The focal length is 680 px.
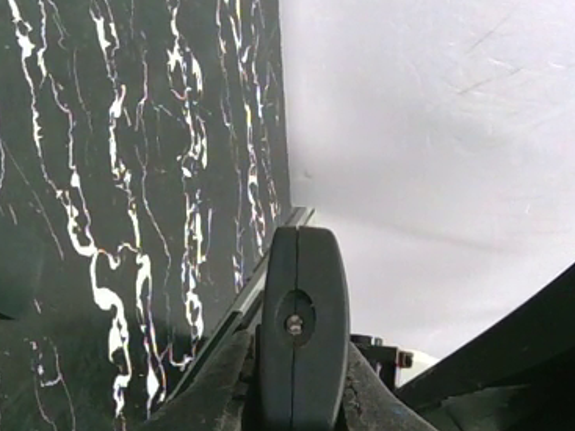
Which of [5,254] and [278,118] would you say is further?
[278,118]

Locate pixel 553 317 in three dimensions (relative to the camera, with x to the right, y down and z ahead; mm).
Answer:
(72, 27, 178)

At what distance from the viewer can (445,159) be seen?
2.473ft

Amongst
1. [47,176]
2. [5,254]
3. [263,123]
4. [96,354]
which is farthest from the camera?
[263,123]

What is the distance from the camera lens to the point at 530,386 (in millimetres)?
191

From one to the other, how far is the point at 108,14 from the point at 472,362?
0.896 feet

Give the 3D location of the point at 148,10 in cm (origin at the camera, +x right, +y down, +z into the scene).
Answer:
(-8.1, -12.0, 41.0)

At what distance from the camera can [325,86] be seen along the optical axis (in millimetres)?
761

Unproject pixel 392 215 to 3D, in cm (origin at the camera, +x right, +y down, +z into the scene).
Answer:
(12.5, 0.1, 80.0)

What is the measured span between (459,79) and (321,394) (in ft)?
2.18

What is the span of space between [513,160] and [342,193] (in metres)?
0.20

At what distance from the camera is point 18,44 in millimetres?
295

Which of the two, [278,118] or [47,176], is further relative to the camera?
[278,118]

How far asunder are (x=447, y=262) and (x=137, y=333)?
19.08 inches

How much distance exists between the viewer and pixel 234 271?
0.57 m

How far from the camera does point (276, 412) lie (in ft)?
0.31

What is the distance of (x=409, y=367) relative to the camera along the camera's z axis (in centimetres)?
52.6

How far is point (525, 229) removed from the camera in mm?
758

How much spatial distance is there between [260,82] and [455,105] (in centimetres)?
22.7

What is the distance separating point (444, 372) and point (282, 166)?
52.7cm

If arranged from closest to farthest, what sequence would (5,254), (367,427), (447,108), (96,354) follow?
(367,427), (5,254), (96,354), (447,108)

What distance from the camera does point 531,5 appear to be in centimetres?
66.8

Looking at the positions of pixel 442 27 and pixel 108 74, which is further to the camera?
pixel 442 27
